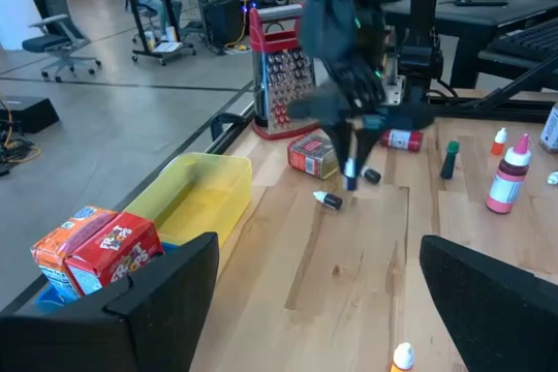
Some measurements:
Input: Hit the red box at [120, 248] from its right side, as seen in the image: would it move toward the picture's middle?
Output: no
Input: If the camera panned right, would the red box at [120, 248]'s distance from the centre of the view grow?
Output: yes
